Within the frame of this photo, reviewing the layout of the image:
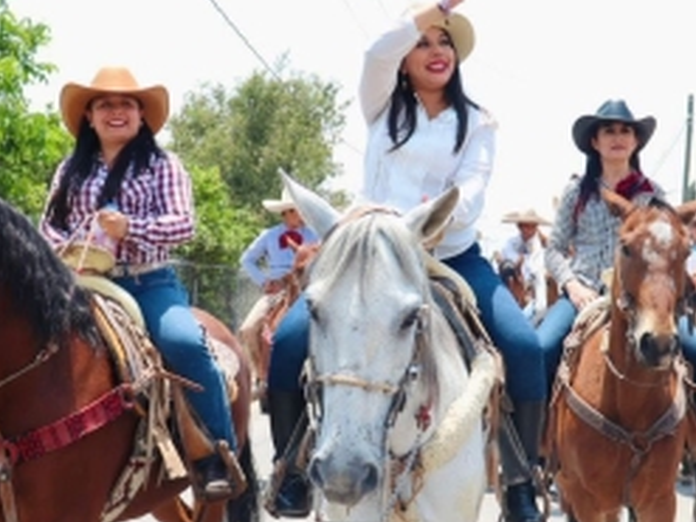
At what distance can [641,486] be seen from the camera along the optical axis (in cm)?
522

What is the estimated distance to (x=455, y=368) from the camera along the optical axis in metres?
4.05

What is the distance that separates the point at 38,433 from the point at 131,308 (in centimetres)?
86

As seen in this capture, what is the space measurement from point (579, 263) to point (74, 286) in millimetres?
3334

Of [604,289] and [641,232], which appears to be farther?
[604,289]

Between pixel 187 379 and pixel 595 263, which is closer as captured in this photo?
pixel 187 379

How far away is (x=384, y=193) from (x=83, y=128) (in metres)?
1.77

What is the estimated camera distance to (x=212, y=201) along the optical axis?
2247 centimetres

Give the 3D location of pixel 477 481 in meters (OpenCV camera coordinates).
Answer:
(0.49, 0.82, 4.13)

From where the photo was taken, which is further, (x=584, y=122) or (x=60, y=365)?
(x=584, y=122)

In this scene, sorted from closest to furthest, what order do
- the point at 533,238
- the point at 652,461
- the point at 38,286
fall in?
the point at 38,286 < the point at 652,461 < the point at 533,238

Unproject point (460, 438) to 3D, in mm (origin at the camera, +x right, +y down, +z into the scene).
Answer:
(395, 620, 3857)

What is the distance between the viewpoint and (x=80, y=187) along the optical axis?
18.1 ft

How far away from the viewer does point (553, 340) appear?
6242mm

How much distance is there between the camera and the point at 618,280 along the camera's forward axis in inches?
199

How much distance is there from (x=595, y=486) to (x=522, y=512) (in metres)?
0.78

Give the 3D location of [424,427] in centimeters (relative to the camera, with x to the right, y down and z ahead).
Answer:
(26, 57, 377)

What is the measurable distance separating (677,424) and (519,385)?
99cm

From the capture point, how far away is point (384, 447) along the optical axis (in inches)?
127

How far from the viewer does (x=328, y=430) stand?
125 inches

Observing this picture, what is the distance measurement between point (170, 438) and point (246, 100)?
28.7 meters

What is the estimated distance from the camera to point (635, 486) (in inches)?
206

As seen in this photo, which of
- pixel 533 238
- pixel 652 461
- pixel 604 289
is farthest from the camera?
pixel 533 238
